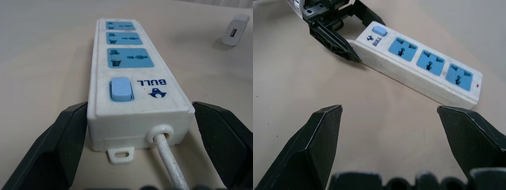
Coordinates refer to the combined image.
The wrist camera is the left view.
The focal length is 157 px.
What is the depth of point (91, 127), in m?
0.079
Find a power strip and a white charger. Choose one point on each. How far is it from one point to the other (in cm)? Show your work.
Power strip: pixel (134, 79), depth ≈ 9.8 cm
White charger: pixel (235, 29), depth ≈ 21.4 cm
Gap in the image plane ≈ 16.9 cm
Depth gap = 21.4 − 9.8 = 11.6 cm
Total distance = √(gap in the image plane² + depth gap²) = √(16.9² + 11.6²) = 20.5 cm
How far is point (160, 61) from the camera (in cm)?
12.0
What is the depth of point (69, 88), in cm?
13.6
